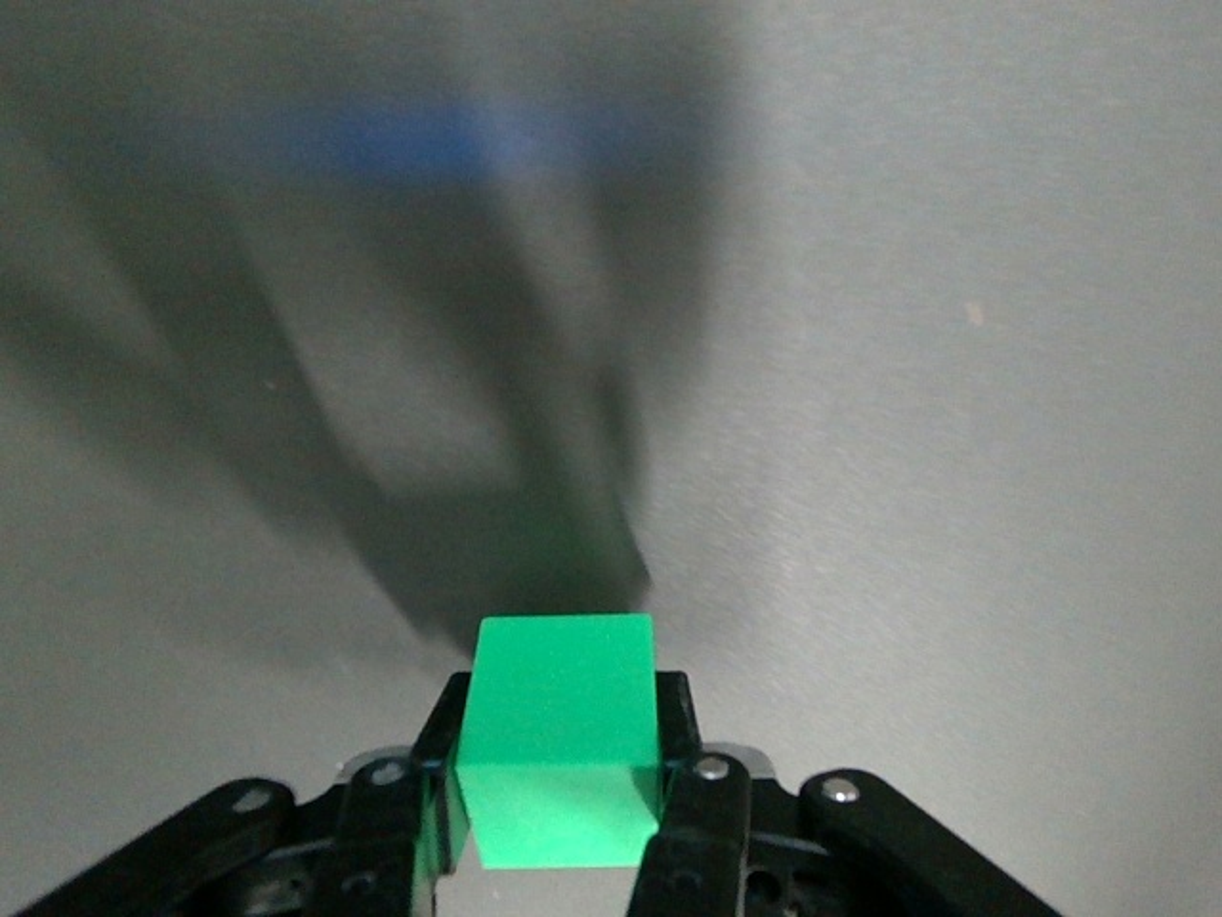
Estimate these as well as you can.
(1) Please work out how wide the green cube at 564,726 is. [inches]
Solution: ~1.4 inches
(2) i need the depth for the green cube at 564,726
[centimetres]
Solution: ~13.2 centimetres
